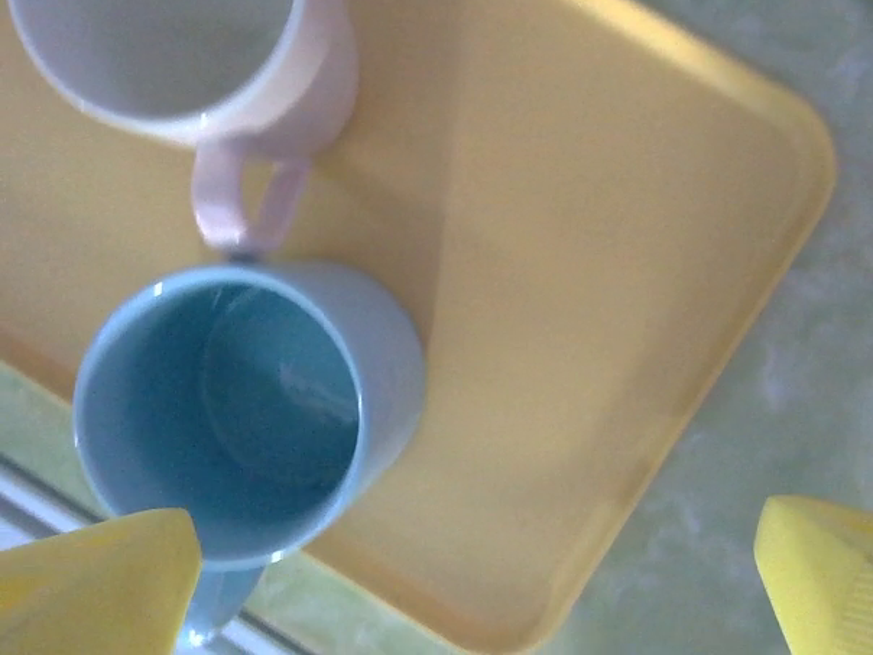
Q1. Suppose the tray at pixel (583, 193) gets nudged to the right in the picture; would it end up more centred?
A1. no

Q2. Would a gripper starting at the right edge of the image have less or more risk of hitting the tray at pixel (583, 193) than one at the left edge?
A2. more

